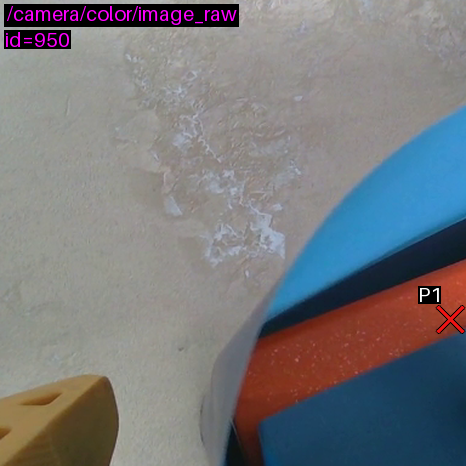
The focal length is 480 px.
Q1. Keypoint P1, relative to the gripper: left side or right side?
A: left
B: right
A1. B: right

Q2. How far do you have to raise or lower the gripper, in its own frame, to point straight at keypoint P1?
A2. Up: 0.8 cm

